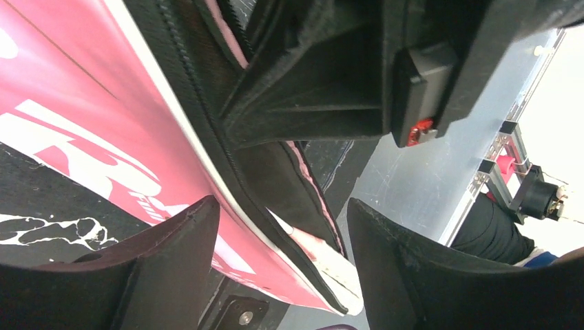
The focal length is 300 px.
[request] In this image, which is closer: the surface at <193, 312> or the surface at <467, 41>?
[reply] The surface at <467, 41>
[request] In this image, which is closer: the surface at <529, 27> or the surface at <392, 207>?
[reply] The surface at <529, 27>
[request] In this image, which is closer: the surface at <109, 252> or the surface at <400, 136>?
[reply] The surface at <109, 252>
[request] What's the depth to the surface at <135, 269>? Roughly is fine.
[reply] 3 in
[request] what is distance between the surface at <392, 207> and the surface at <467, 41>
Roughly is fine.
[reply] 19 in
